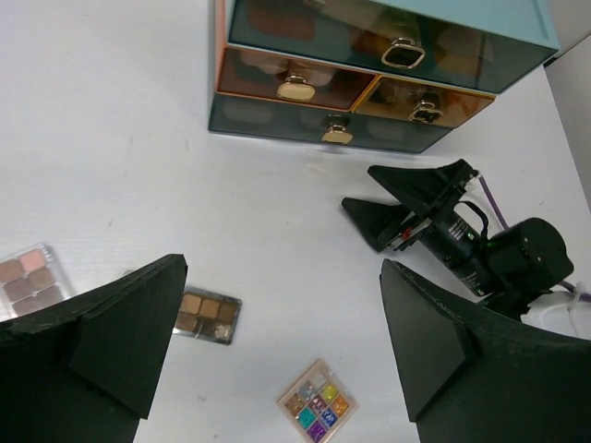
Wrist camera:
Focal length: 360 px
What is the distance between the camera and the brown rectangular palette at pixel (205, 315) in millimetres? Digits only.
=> 397
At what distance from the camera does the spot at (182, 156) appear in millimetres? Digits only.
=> 448
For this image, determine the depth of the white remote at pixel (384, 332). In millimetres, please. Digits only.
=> no white remote in view
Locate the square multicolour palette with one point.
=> (319, 404)
